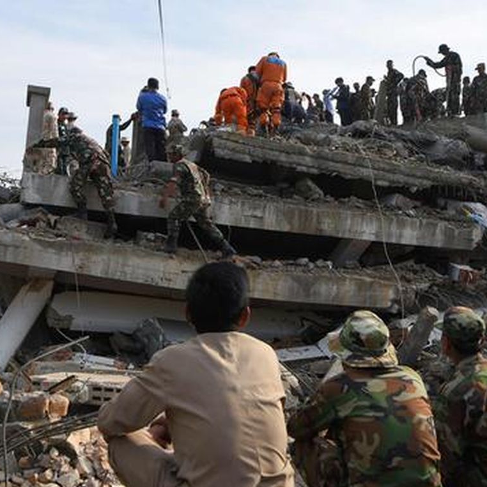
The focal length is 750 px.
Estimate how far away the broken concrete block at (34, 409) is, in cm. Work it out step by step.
Endpoints: (17, 407), (47, 407)
Physical size ~ 24.6 cm
Size in the image = 47 - 17 = 30 px
Distance from the camera = focal length * physical size / size in the image = 750 * 24.6 / 30 = 615.0 cm
